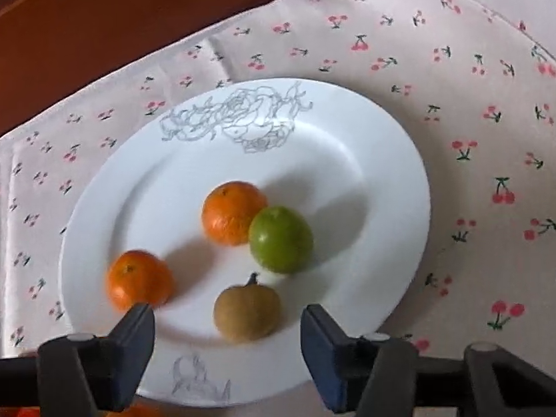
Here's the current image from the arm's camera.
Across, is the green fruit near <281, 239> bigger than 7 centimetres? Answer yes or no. No.
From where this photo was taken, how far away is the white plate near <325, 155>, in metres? Approximately 0.273 metres.
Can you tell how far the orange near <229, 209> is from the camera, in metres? Approximately 0.242 metres.
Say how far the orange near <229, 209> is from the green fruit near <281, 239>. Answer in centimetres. Approximately 3.5 centimetres.
